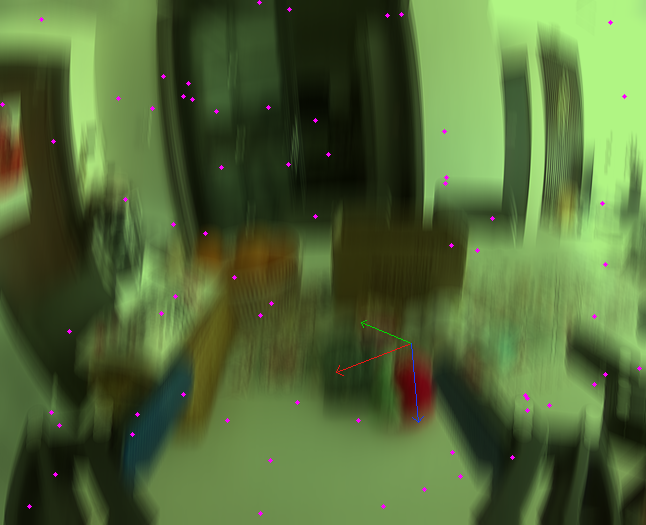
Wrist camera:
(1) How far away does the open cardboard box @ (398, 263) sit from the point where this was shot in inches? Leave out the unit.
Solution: 18.2
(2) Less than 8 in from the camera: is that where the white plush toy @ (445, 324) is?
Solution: no
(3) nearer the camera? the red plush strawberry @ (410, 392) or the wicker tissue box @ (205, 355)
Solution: red plush strawberry
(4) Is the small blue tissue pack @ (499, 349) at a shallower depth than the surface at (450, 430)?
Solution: no
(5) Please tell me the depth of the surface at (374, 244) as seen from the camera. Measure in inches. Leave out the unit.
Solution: 18.0
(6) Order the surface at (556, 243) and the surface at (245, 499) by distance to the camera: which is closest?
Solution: surface at (245, 499)
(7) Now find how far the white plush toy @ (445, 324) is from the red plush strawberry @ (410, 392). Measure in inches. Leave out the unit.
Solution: 5.0
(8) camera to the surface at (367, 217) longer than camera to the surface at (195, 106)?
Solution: no
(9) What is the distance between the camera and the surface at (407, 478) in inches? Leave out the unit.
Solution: 9.3
